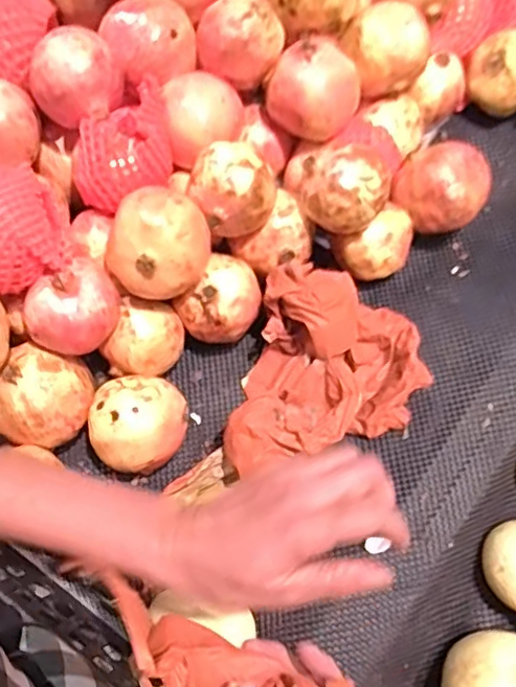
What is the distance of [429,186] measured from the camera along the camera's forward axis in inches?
24.07

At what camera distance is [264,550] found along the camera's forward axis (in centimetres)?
31.9

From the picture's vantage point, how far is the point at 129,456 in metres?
0.523

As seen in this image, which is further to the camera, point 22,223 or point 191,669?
point 22,223

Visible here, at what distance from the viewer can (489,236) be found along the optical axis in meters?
0.679

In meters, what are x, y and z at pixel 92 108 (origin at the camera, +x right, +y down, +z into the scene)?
(-0.141, -0.200, 0.532)

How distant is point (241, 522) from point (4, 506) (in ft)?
0.431

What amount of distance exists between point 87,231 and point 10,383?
15.4cm

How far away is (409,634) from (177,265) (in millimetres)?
373

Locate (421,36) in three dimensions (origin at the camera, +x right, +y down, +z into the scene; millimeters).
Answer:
(152, -287, 608)

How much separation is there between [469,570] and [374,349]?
0.711 feet

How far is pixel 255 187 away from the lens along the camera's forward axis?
0.532m

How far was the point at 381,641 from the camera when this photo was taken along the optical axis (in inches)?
20.50

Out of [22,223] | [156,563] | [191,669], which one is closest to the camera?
[191,669]

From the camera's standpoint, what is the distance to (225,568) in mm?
322

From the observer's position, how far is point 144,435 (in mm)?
522

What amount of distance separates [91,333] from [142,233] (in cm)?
9.4

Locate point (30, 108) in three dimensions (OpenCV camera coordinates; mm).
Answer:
(-198, -204, 540)

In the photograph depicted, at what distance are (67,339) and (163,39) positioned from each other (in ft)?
0.929

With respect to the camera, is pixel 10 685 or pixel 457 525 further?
pixel 457 525

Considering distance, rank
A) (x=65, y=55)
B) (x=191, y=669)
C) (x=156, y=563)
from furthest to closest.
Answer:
(x=65, y=55)
(x=156, y=563)
(x=191, y=669)

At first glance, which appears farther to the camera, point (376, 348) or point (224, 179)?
point (376, 348)

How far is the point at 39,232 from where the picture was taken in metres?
0.478
